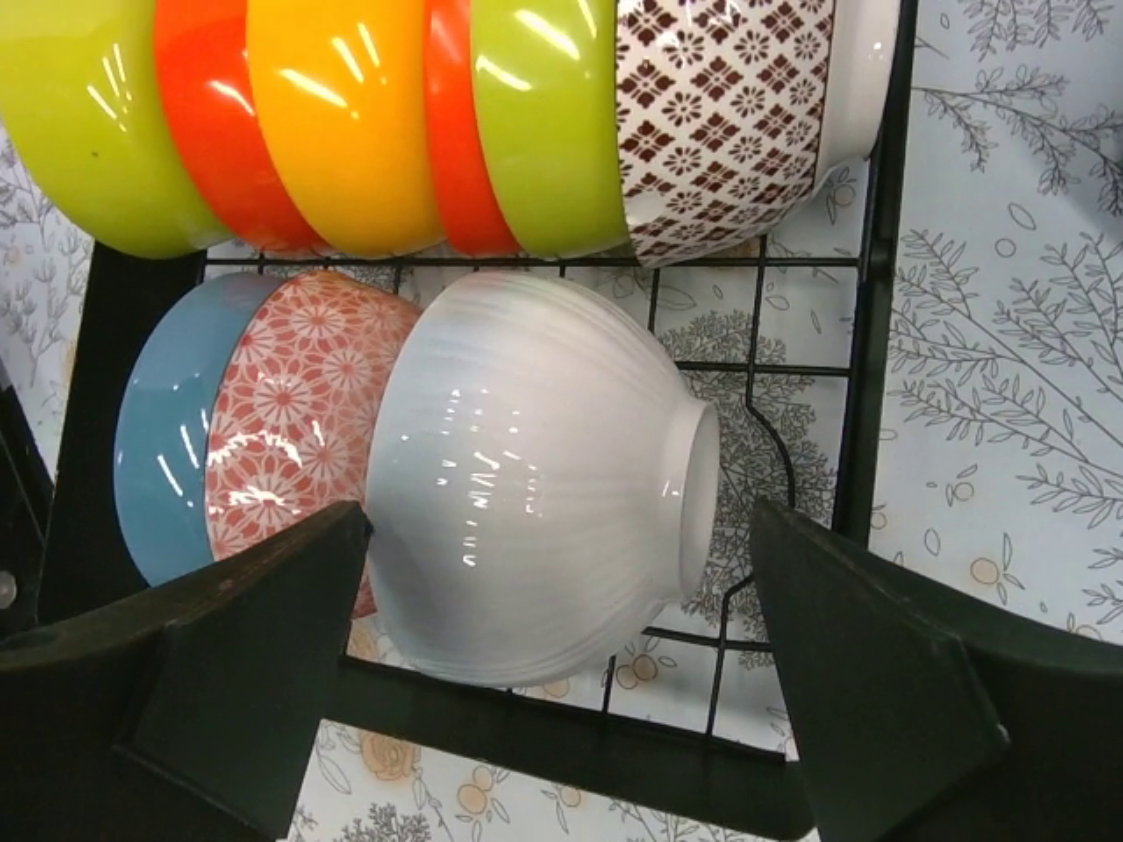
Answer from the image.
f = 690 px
Q: What width must the gripper clear to close on the white bowl at pixel (x=544, y=474)? I need it in cm.
A: 8.8cm
Q: For this photo, is the lime-yellow bowl at pixel (x=79, y=97) or the white bowl at pixel (x=544, y=474) closer to the camera?
A: The white bowl
Q: In this picture, how far from the camera is the dish rack at pixel (x=579, y=746)? I need it in cm.
A: 21.2cm
